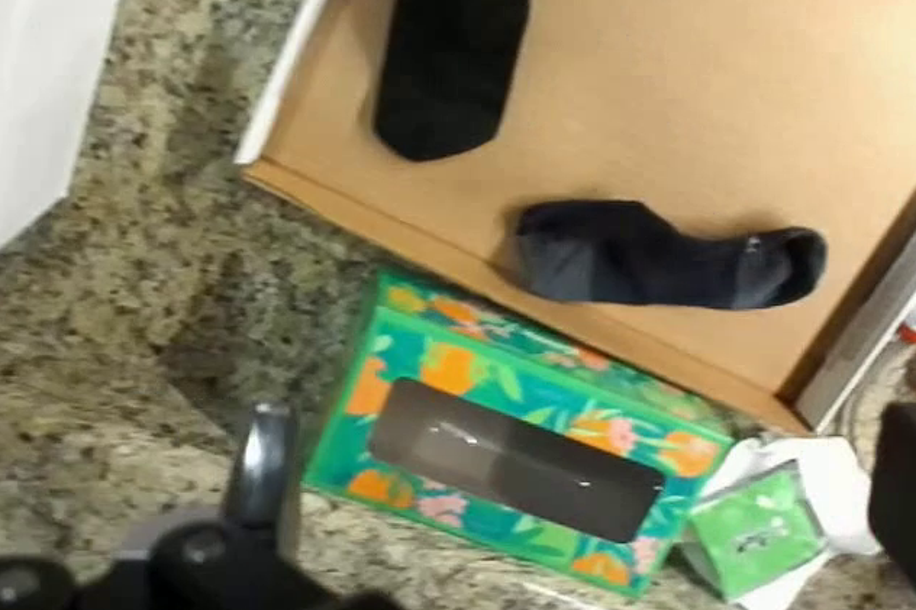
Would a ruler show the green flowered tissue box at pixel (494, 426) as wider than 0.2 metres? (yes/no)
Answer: no
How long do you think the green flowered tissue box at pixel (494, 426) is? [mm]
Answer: 224 millimetres
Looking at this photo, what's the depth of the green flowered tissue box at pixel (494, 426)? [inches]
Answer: 24 inches
